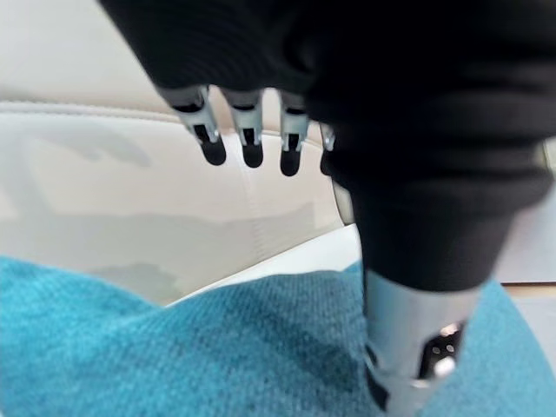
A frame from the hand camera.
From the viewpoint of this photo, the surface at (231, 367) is 10.5 centimetres away.
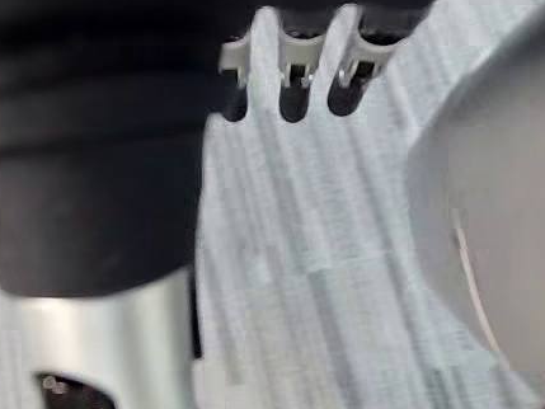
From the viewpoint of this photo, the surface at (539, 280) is 14.4 centimetres away.
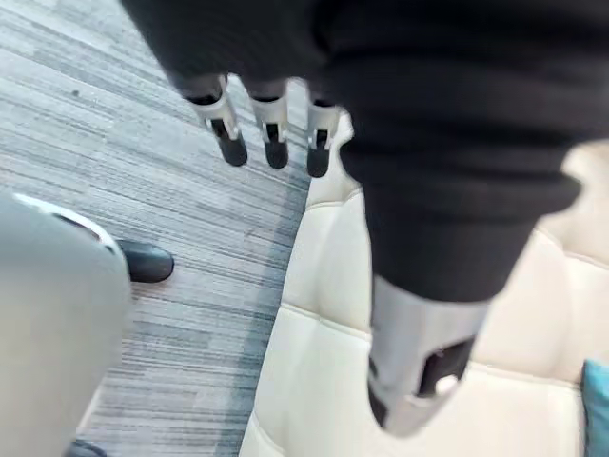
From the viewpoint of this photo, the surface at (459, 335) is 6.3 centimetres away.
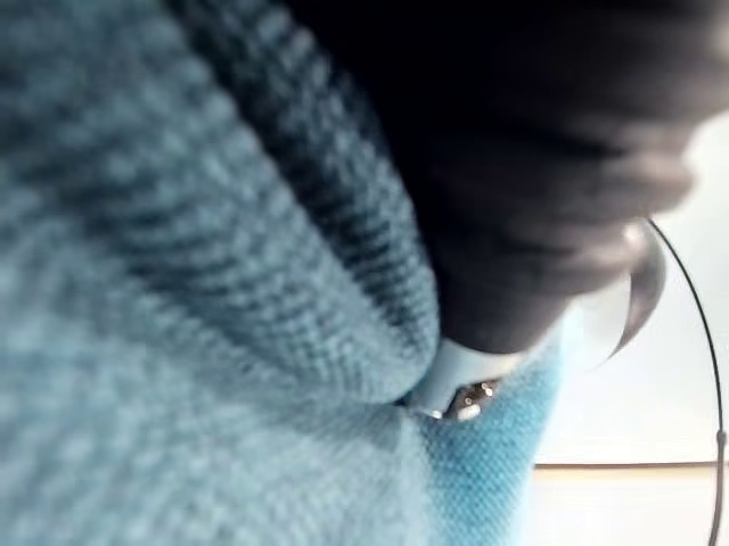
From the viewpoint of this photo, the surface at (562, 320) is 9.7 centimetres away.
